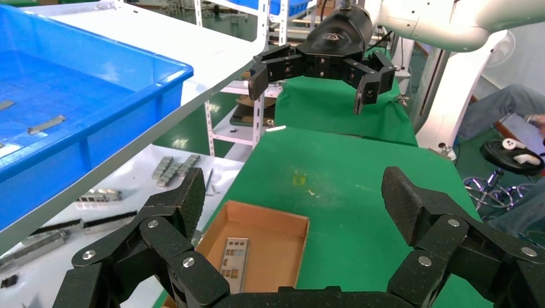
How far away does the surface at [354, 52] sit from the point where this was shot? Relative to the camera, the surface at [354, 52] sits at a depth of 31.8 centimetres.
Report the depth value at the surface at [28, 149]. From where the picture was taken, the surface at [28, 149] is about 22.8 centimetres away.
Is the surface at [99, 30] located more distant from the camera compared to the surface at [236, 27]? No
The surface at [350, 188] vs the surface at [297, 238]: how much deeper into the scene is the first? The surface at [350, 188] sits deeper in the scene than the surface at [297, 238], by 14.3 centimetres.
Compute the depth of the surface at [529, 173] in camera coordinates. The scene depth at the surface at [529, 173] is 155.9 centimetres.
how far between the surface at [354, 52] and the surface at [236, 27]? As the crow flies, the surface at [354, 52] to the surface at [236, 27] is 507.4 centimetres.
